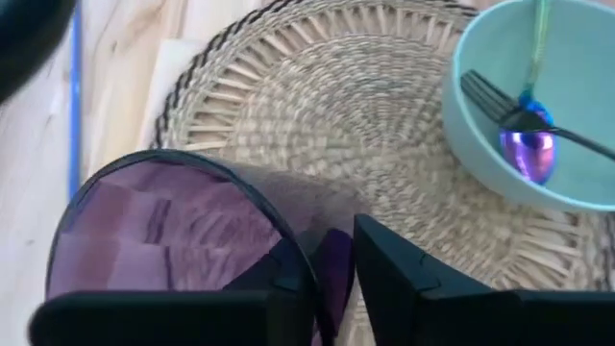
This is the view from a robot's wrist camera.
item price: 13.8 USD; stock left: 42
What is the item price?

13.8 USD

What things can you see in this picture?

bowl, fork, spoon, woven mat, purple-tinted cup, gripper

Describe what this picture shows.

A gripper is at a purple see-through cup on a round woven mat, next to a light green bowl holding a fork and a shiny spoon.

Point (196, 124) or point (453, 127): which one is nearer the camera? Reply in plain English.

Comparing how far point (196, 124) and point (453, 127) are from the camera, the nearer is point (453, 127).

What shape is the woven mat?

The woven mat is round.

